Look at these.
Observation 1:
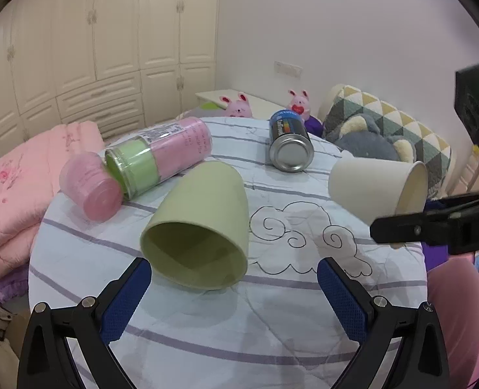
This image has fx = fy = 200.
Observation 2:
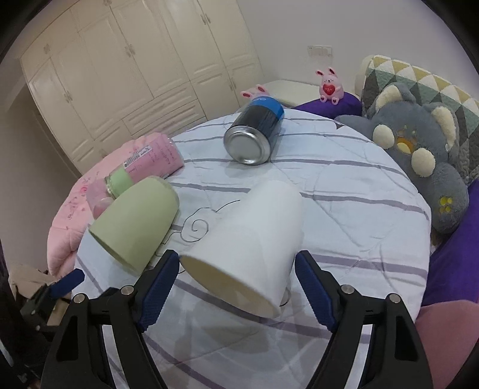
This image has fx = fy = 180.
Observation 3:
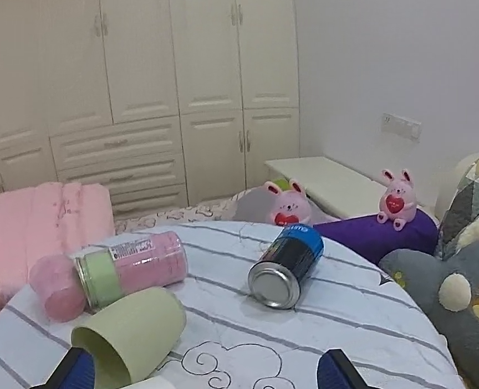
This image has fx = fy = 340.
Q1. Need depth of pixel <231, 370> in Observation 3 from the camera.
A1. 0.294 metres, roughly.

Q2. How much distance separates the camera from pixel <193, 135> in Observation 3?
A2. Looks like 2.089 metres.

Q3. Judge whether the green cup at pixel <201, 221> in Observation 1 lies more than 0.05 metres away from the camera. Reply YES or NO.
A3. YES.

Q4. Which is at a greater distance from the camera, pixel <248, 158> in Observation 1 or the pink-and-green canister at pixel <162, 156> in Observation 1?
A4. It's pixel <248, 158> in Observation 1.

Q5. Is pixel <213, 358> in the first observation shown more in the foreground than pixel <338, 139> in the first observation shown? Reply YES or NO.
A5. YES.

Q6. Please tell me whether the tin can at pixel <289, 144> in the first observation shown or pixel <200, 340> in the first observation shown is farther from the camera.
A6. Looks like the tin can at pixel <289, 144> in the first observation shown.

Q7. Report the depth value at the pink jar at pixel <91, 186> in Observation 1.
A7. 0.163 metres.

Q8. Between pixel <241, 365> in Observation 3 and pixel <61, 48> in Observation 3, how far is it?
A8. Approximately 1.987 metres.

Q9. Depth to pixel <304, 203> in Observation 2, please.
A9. Close to 0.177 metres.

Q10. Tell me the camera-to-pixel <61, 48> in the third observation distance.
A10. 1.664 metres from the camera.

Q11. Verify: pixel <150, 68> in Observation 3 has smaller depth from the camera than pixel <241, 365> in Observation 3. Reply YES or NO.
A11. NO.

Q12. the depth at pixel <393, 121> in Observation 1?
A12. Depth: 0.670 metres.

